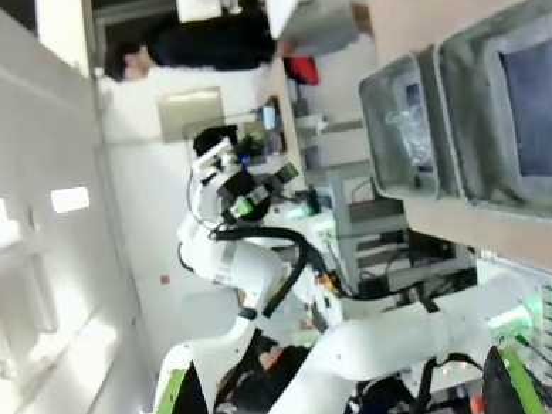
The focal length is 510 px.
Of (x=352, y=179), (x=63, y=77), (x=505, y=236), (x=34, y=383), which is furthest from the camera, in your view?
(x=63, y=77)

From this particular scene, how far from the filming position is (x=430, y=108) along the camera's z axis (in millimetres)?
680

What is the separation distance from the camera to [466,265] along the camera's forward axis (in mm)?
2656

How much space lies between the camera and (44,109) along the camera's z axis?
14.124ft

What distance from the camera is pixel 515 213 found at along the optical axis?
0.528m

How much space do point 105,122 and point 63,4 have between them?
1603 mm

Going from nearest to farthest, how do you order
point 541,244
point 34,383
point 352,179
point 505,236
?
point 541,244
point 505,236
point 352,179
point 34,383

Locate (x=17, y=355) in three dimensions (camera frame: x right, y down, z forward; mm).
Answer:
(-1569, 860, 2772)

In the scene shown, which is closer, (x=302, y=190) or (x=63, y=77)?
(x=302, y=190)

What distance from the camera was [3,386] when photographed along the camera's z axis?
247.2 cm

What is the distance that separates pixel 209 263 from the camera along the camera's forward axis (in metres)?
1.032

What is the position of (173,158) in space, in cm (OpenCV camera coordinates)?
(-127.5, -61.1, 637.5)

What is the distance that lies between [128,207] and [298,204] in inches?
153.87

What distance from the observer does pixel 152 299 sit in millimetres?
6285

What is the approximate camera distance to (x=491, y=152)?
2.084 feet

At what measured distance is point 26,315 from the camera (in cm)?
304.2

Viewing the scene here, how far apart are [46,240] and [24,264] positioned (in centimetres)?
51.9

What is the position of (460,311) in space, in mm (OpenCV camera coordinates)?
(336, 190, 897)

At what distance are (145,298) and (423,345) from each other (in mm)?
5779

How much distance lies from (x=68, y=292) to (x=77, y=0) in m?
3.260

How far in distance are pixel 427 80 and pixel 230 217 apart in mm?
415

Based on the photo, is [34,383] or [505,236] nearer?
[505,236]

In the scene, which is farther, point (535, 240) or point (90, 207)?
point (90, 207)
